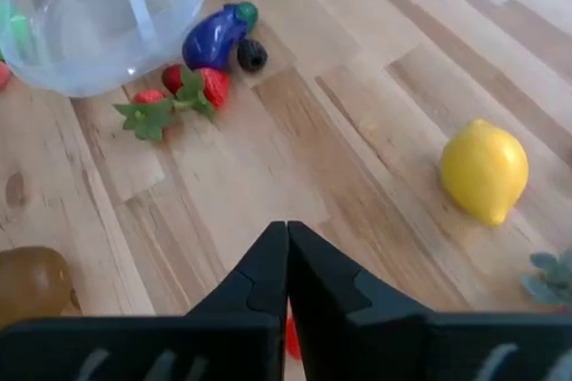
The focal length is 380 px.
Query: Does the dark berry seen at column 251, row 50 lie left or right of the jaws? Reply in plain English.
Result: The lateral correction needed for the dark berry seen at column 251, row 50 is to the left.
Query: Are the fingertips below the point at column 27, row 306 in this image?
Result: Nope.
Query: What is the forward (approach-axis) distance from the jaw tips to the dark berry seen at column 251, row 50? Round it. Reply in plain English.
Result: The fingertips would come level with the dark berry seen at column 251, row 50 after a forward move of 21 centimetres.
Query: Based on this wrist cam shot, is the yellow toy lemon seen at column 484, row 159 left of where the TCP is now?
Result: nope
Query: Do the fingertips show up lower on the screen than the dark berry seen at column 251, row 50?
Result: Yep.
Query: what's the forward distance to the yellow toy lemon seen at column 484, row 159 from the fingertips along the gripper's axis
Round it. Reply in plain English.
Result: The forward distance from the fingertips along the tool axis to the yellow toy lemon seen at column 484, row 159 is 10 centimetres.
